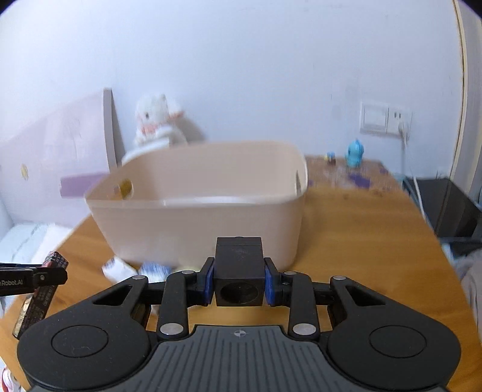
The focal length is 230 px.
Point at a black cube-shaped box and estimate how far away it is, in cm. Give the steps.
Position in the image: (238, 259)
Edge pixels: (214, 271), (264, 271)
Apparent size = 264 - 214 = 50 px
Actual size ≈ 2.7 cm
Depth = focal length × actual size / apparent size = 230 × 2.7 / 50 = 12.4 cm
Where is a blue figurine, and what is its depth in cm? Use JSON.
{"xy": [355, 149], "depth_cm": 51.4}
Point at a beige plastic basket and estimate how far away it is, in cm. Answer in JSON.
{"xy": [251, 172], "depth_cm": 39.6}
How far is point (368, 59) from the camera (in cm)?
42.7
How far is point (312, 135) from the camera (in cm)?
58.6
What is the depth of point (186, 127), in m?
0.648
